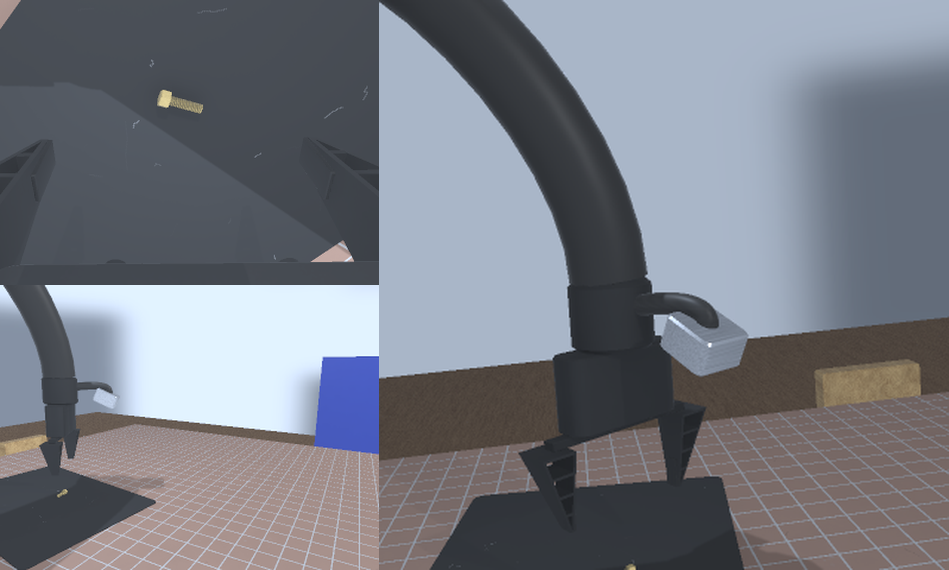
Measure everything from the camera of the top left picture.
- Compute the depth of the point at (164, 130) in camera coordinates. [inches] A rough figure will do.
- 7 inches from the camera.
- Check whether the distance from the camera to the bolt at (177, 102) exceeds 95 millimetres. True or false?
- true
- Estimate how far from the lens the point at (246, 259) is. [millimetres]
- About 247 millimetres from the camera.
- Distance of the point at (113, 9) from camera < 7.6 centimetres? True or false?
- false
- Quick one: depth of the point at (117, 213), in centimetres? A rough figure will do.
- The point at (117, 213) sits about 21 centimetres away.
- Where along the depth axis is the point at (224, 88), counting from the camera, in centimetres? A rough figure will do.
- The depth is 18 centimetres.
